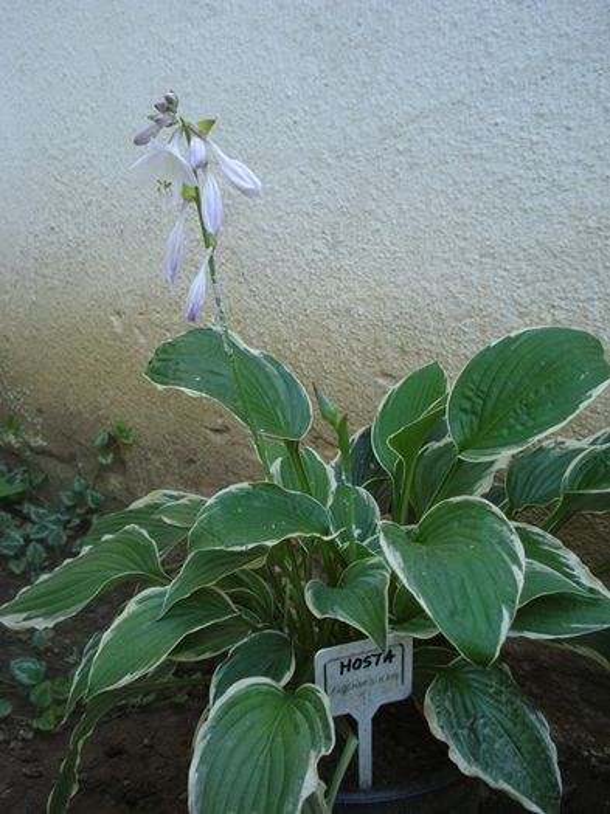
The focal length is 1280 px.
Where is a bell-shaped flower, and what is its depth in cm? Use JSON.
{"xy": [197, 290], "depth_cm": 82.5}
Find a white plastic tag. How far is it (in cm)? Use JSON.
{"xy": [365, 686], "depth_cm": 95.2}
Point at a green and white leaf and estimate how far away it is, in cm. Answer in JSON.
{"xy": [221, 382], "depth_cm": 105.8}
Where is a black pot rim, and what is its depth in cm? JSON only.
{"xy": [404, 788], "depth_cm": 96.7}
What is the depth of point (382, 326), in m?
1.262
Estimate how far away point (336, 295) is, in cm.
129.4
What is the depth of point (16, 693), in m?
1.289
